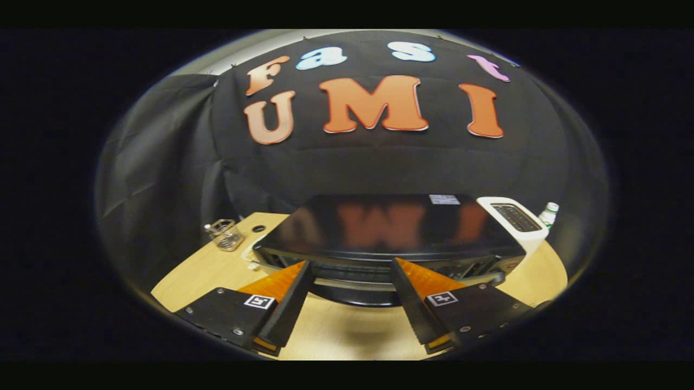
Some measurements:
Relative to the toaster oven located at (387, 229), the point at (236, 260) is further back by 0.23 m.
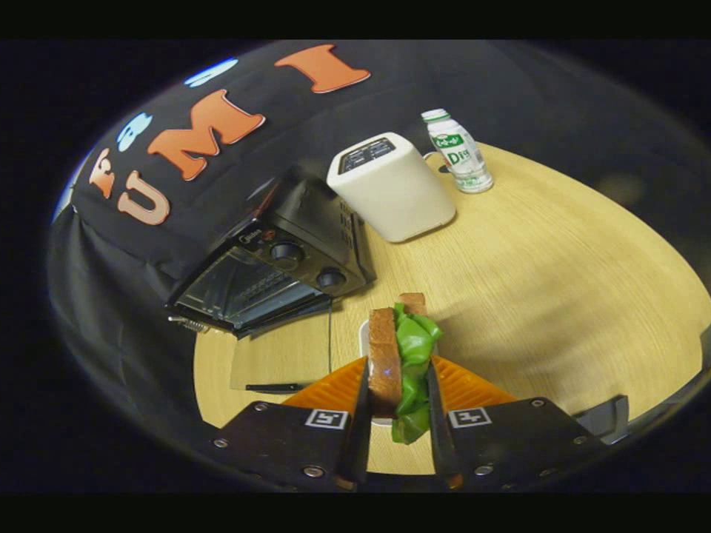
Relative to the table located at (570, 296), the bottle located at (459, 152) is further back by 0.12 m.
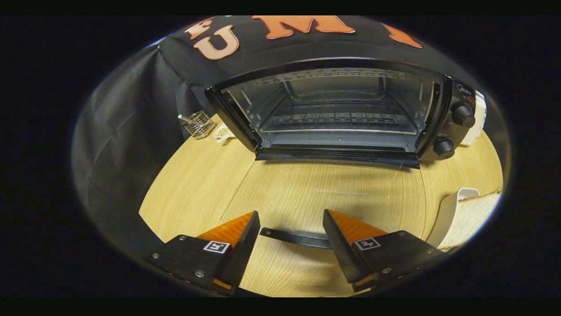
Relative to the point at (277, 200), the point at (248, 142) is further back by 0.08 m.
